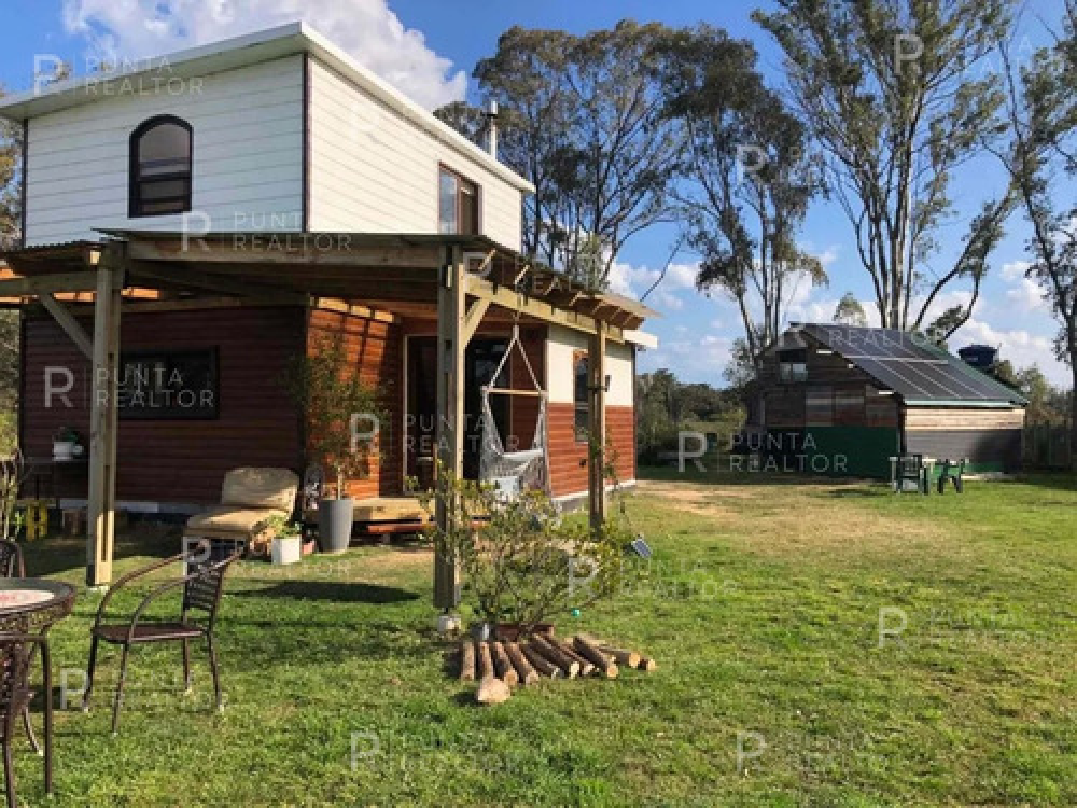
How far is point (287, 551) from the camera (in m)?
7.520
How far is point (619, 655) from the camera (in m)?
4.395
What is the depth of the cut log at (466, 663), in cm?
433.6
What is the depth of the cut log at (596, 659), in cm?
437.9
